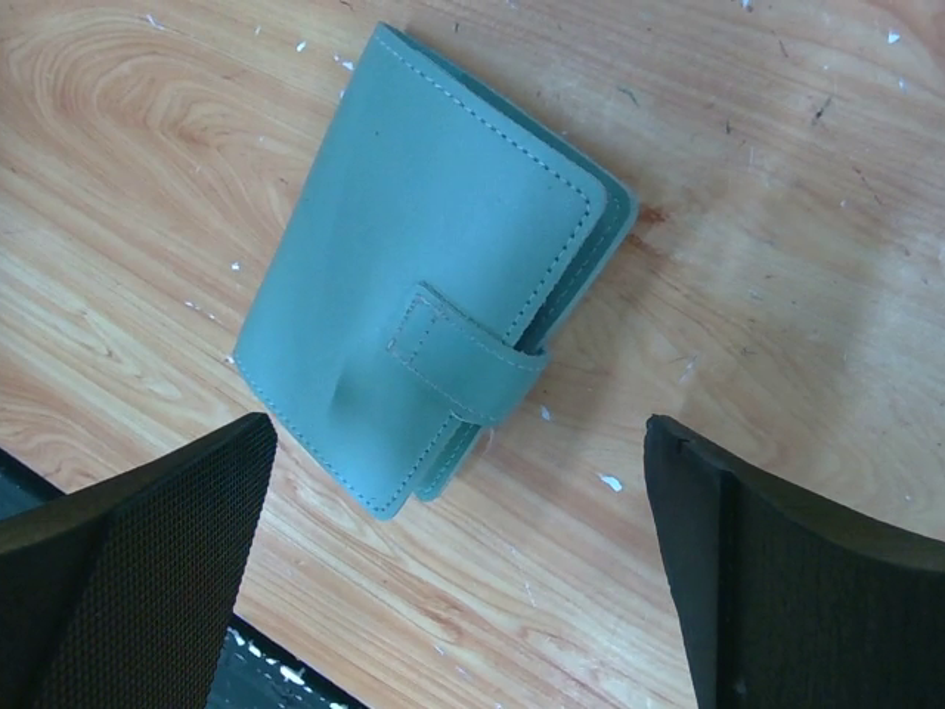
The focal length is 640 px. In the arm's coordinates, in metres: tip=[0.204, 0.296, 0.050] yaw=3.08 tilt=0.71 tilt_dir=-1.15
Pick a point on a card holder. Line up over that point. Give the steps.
Card holder: at (459, 222)
Where the gripper would land: (463, 429)
Gap right in the image ≈ 0.000 m
Gap up in the image ≈ 0.049 m
Image right, in the arm's axes = (cos(yaw), sin(yaw)) = (cos(3.08), sin(3.08)) = (-0.998, 0.062)
Image up, in the arm's axes = (-sin(yaw), cos(yaw)) = (-0.062, -0.998)
Move = gap right × image right + gap up × image up = 0.000 × (-0.998, 0.062) + 0.049 × (-0.062, -0.998) = (-0.003, -0.049) m
New position = tip + move = (0.204, 0.296) + (-0.003, -0.049) = (0.201, 0.247) m
Length of the move = √((-0.003)² + (-0.049)²) = 0.049 m
Lined up already (within 0.02 m)? 0.049 ≥ 0.02, so no
